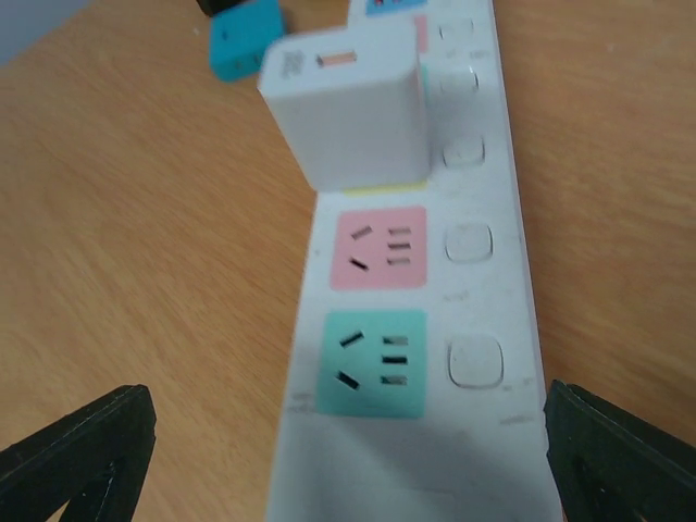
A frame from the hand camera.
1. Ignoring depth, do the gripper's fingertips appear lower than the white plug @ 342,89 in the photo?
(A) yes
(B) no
A
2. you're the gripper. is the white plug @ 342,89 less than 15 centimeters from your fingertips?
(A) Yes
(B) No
A
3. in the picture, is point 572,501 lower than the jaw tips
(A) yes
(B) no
A
